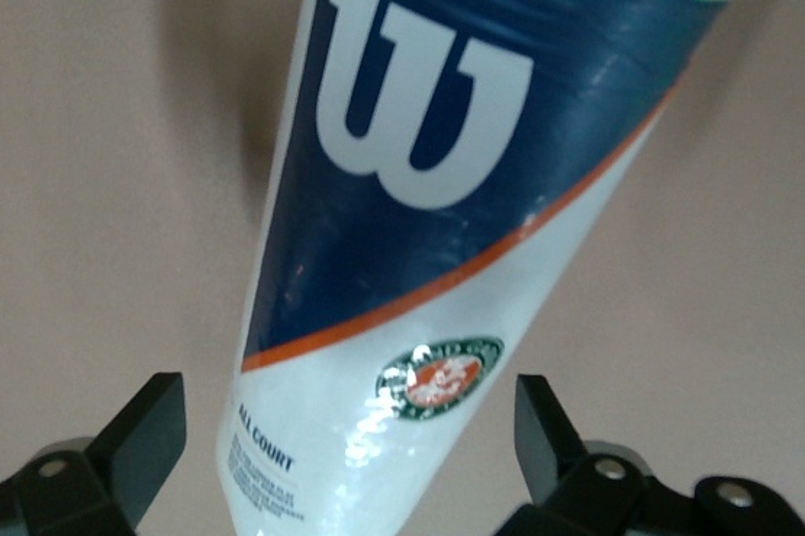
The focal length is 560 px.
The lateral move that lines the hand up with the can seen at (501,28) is 0.026 metres to the right.
